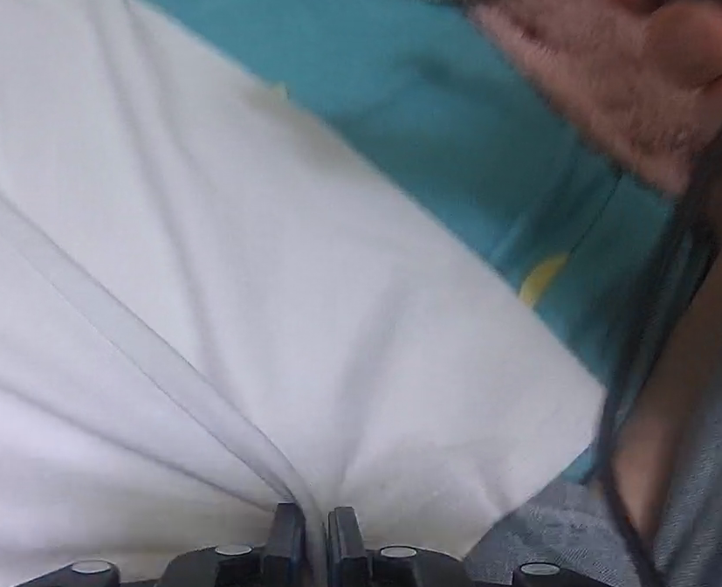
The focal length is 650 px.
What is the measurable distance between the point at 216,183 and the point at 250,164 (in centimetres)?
1.7

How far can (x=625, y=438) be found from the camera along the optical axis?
9.41 inches

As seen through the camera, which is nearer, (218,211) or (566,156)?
(218,211)

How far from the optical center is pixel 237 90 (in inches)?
10.93

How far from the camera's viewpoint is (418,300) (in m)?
0.240

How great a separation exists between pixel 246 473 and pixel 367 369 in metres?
0.053

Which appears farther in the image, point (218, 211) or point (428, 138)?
point (428, 138)

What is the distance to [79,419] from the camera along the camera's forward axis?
191 millimetres

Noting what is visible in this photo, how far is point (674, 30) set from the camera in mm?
142

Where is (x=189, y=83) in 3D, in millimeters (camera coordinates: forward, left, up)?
(273, 74, 95)

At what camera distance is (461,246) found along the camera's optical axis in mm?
258

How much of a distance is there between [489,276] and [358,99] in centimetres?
10.8

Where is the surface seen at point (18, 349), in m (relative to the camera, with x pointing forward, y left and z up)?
(0.198, 0.115, -0.017)

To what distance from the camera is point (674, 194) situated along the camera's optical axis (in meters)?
0.327

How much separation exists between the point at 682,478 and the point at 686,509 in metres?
0.013

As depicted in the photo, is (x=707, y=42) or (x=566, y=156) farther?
(x=566, y=156)

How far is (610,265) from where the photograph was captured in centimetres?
28.9
